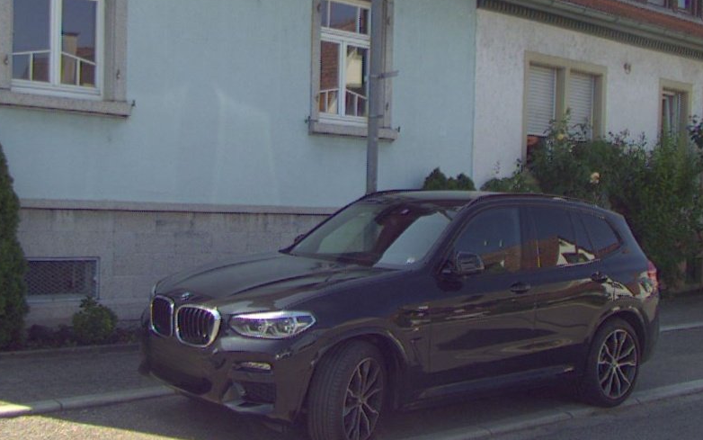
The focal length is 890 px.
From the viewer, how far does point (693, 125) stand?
17210mm

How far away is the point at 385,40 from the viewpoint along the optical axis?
12146 mm

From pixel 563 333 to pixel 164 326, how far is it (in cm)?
318

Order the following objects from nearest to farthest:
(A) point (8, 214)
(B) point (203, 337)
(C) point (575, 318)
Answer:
(B) point (203, 337), (C) point (575, 318), (A) point (8, 214)

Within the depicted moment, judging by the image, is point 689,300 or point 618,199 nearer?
point 689,300

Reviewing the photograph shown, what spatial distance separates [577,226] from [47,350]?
4769 mm

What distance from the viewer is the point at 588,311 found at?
7.45 meters

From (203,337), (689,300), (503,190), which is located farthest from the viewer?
(689,300)

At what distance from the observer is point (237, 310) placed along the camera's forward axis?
553cm

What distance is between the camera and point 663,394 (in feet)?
26.3

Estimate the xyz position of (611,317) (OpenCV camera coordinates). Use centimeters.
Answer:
(211, 77, 763)

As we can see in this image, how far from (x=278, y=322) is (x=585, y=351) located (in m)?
3.15

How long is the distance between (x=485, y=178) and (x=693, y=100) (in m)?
6.61

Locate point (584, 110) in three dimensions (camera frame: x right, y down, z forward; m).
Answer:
(3.87, -1.78, 15.71)

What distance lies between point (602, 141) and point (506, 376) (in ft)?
27.6

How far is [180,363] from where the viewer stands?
5.59 m

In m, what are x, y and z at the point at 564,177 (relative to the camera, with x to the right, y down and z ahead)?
(3.19, -0.61, 14.11)

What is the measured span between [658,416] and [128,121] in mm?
5814

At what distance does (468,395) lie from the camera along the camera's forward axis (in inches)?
287

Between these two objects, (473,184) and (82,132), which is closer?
(82,132)

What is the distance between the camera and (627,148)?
15.0m

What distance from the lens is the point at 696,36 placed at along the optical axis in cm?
1715

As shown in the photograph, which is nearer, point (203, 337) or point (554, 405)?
point (203, 337)
